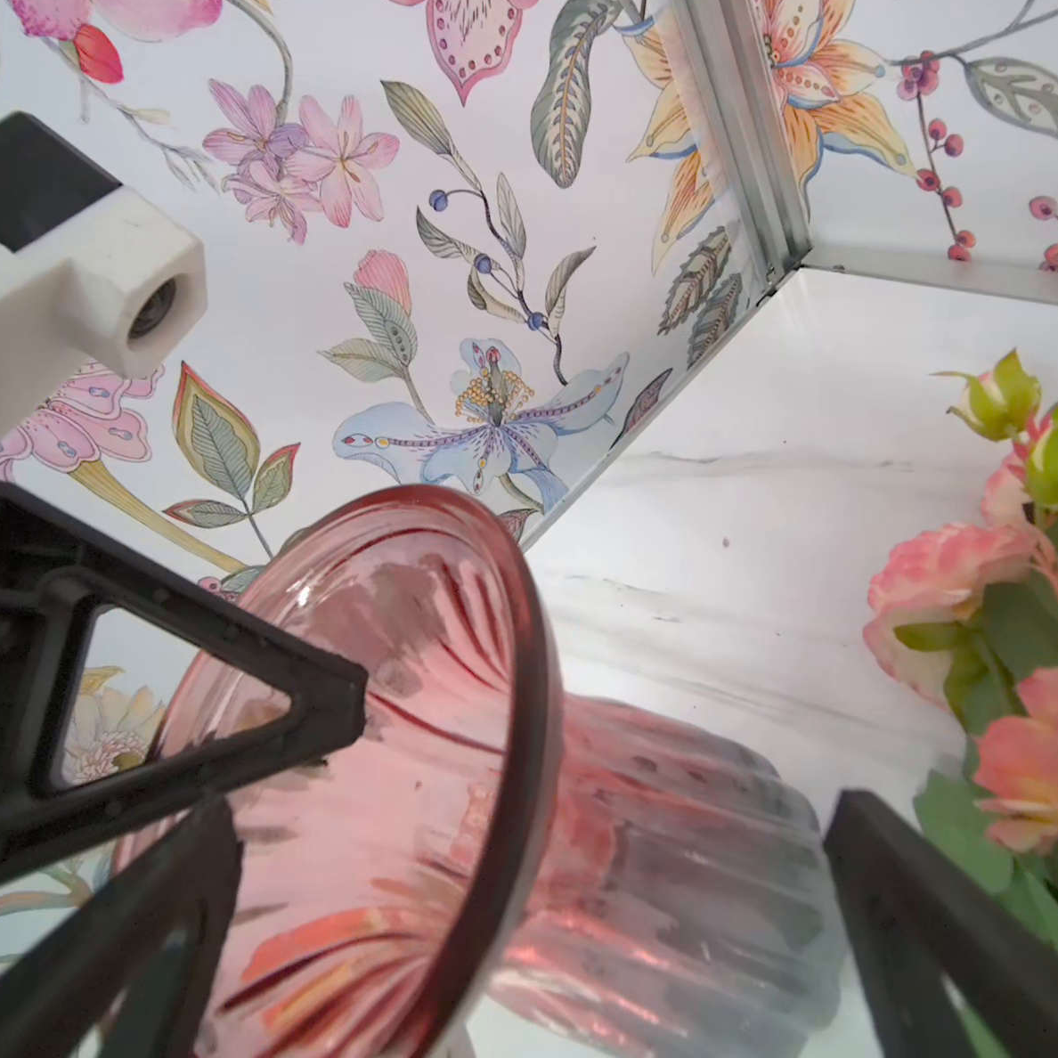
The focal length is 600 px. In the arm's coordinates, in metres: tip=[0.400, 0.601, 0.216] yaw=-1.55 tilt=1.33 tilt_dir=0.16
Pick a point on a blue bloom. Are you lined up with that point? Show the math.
Blue bloom: at (507, 440)
Going straight down, the gripper lands at: (813, 1041)
Gap right in the picture ≈ -0.112 m
Gap up in the picture ≈ 0.344 m
Picture right, in the arm's axes = (cos(yaw), sin(yaw)) = (cos(-1.55), sin(-1.55)) = (0.021, -1.000)
Picture up, in the arm's axes = (-sin(yaw), cos(yaw)) = (1.000, 0.021)
Move = gap right · picture right + gap up · picture up = -0.112 · (0.021, -1.000) + 0.344 · (1.000, 0.021) = (0.342, 0.119) m
Goal = tip + move = (0.400, 0.601) + (0.342, 0.119) = (0.742, 0.720) m
Length of the move = √(0.342² + 0.119²) = 0.362 m
Lined up (within 0.02 m)? 0.362 ≥ 0.02, so no
